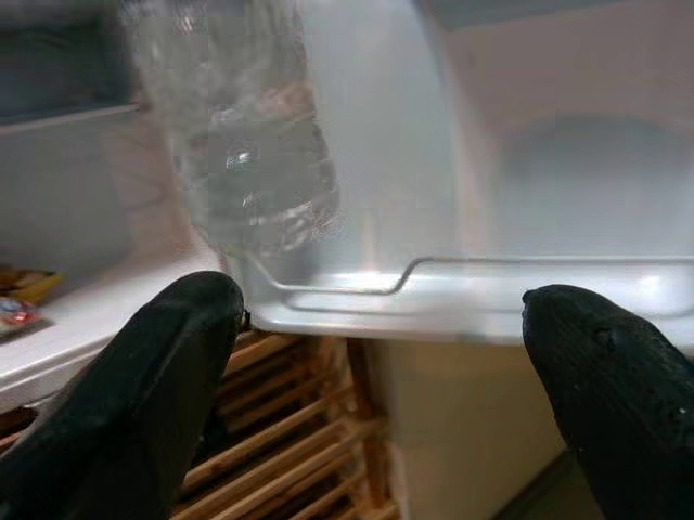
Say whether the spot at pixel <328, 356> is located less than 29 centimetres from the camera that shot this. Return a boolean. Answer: False
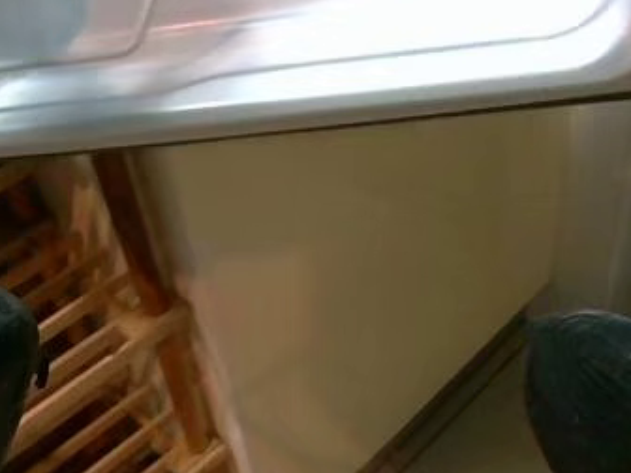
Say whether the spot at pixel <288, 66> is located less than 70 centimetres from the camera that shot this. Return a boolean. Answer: True
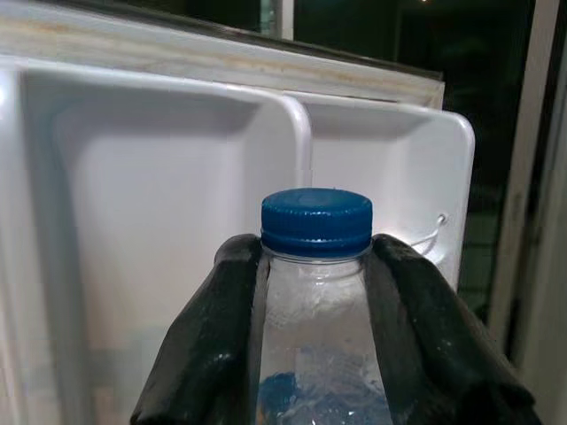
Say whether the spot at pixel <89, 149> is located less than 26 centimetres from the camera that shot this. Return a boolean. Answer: True
